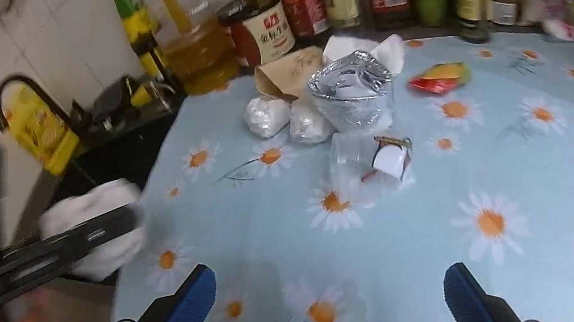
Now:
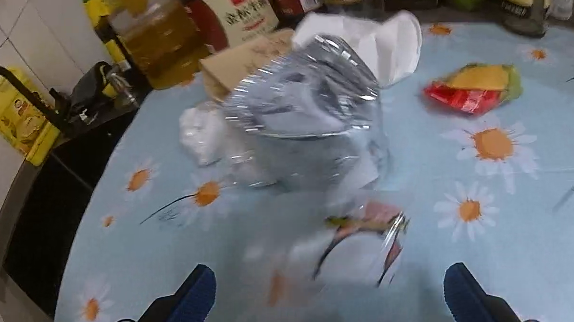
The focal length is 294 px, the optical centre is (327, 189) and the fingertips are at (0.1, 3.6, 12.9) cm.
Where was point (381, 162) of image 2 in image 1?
[393, 117]
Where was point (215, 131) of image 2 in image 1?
[276, 113]
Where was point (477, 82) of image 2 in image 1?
[442, 74]
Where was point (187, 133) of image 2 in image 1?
[257, 114]
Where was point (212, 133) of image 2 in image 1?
[274, 114]
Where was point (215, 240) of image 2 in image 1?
[284, 182]
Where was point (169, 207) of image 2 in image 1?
[237, 170]
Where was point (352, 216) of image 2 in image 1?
[385, 137]
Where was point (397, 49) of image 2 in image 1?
[391, 58]
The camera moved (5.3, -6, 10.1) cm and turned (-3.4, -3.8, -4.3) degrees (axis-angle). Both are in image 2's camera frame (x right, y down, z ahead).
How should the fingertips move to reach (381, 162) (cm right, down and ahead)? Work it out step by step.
In image 1: (393, 117)
Lens distortion: too large to triangulate
Depth by eye ≈ 13.6 cm
Right of the camera = (x − centre x) × depth / focal length = (381 − 327) × 13.6 / 294 = 2.5 cm
Down from the camera = (y − centre y) × depth / focal length = (162 − 189) × 13.6 / 294 = -1.2 cm
Offset = (right, down, depth) − fingertips = (2.5, -1.2, 13.6) − (0.1, 3.6, 12.9) = (2.4, -4.8, 0.7) cm
Is that point where the fingertips would close? no
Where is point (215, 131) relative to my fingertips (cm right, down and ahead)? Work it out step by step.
In image 1: (276, 113)
Lens distortion: small
Without the rotation = (276, 113) rotated by (3.4, 3.8, 4.3) degrees = (302, 92)
Disparity in x = 302 − 215 = 87 px
Pixels from centre = 302 − 327 = -25 px
Depth = (focal length × move right − pixels from centre × move ahead) / disparity = (294 × 5.3 − (-25) × 10.1) / 87 = (1558.2 − (-252.5)) / 87 = 1810.7 / 87 = 20.8 cm
Right of the camera ≈ -8.5 cm
Down from the camera ≈ -4.3 cm
Offset = (right, down, depth) − fingertips = (-8.5, -4.3, 20.8) − (0.1, 3.6, 12.9) = (-8.6, -7.9, 7.9) cm
Is that point where the fingertips would close? no
